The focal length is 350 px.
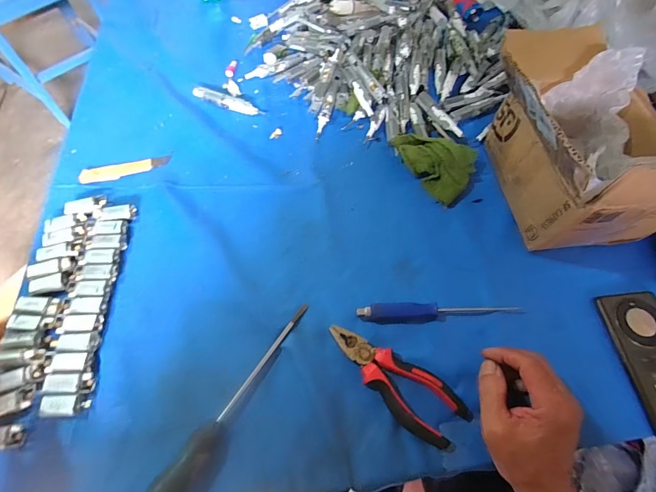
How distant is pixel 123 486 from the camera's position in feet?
1.112

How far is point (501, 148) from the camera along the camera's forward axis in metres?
0.468

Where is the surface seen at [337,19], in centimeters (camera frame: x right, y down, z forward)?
(1.6, -37.9, 59.1)

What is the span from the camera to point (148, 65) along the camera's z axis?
603 mm

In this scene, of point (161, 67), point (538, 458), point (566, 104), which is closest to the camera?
point (538, 458)

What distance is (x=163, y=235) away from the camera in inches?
18.07

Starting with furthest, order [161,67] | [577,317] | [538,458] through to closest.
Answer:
[161,67]
[577,317]
[538,458]

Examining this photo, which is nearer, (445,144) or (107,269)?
(107,269)

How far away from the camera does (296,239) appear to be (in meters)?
0.455

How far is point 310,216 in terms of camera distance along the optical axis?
470 millimetres

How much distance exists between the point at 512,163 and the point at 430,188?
10.7cm

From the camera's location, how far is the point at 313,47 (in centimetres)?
59.1

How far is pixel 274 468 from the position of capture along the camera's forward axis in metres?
0.339

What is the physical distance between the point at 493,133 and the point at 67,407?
0.589m

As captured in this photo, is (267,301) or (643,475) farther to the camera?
(643,475)

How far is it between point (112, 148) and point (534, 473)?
638mm

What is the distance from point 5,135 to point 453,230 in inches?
65.99

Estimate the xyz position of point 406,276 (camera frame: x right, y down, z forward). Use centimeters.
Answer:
(9.7, 3.7, 43.1)

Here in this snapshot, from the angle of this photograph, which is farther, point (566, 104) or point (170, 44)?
point (170, 44)

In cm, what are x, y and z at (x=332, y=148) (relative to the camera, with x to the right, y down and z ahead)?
(0.7, -14.5, 52.7)

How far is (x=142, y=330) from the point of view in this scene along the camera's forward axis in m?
0.403

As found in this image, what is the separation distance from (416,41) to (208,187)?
442 millimetres

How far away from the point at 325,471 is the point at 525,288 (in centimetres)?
30.1
